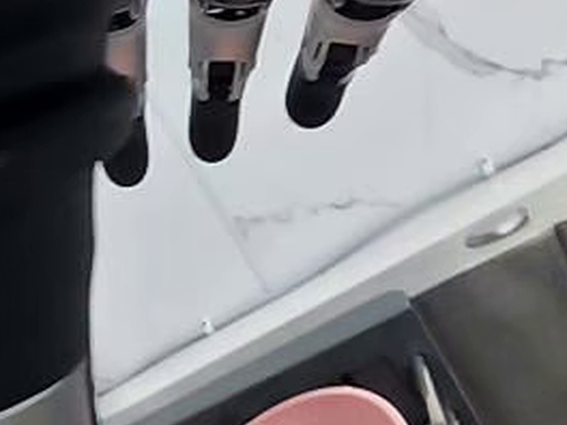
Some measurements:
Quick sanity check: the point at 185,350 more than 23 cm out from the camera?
Yes.
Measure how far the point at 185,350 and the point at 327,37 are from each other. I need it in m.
0.332 m or so.
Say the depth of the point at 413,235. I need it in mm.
Approximately 457 mm.
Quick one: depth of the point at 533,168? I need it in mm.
I'd estimate 452 mm.
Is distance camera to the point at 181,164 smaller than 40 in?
Yes.
